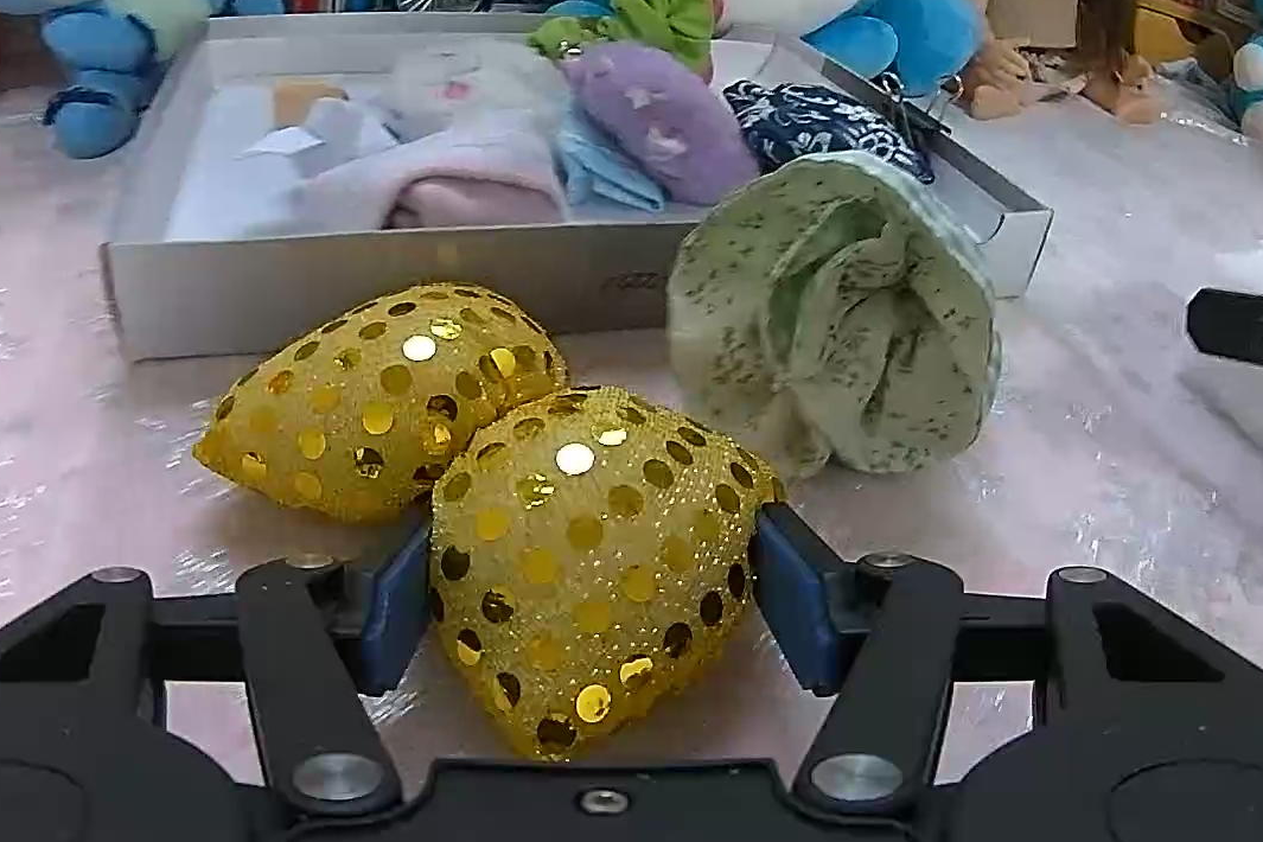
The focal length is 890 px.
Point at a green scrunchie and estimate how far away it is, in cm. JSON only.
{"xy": [829, 300], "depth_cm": 19.3}
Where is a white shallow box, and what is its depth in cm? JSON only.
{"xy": [203, 268], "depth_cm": 20.2}
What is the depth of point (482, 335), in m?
0.16
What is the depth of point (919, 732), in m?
0.06
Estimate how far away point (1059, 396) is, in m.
0.25
